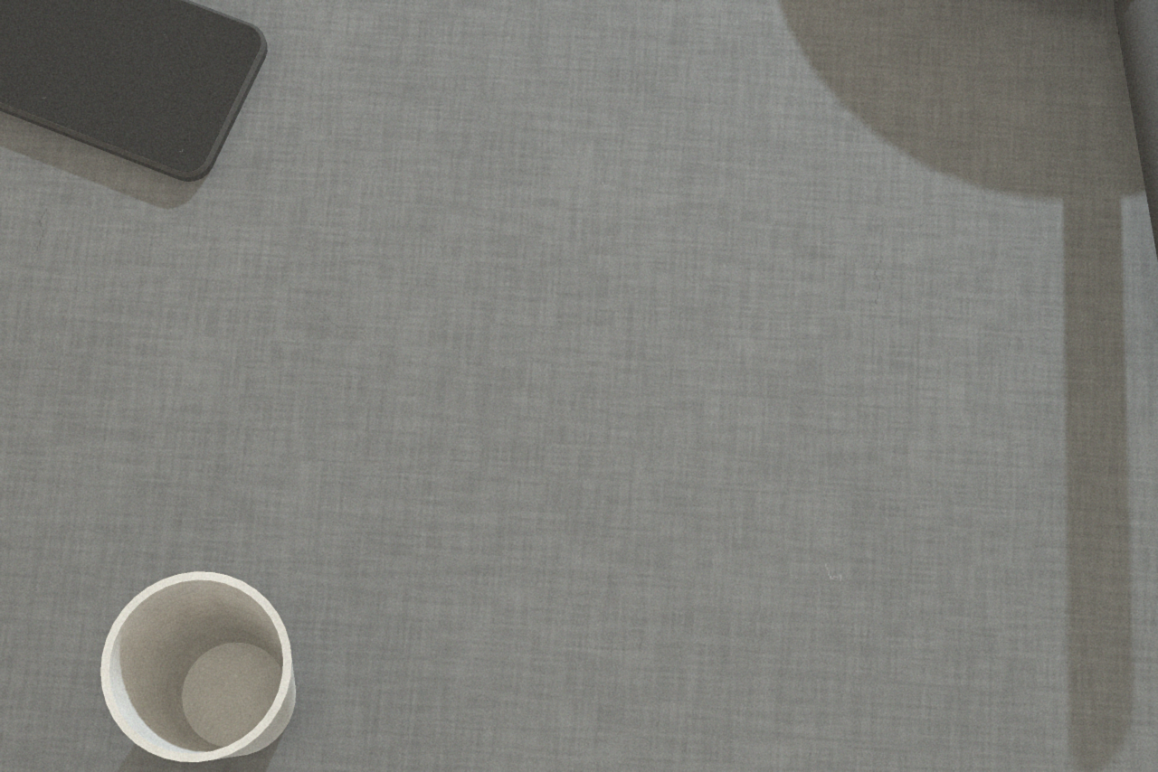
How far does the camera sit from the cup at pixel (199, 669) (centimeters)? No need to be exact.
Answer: 81 centimetres.
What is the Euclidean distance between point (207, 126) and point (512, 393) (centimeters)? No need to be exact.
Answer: 18 centimetres.
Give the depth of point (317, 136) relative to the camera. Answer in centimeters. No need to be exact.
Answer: 88 centimetres.
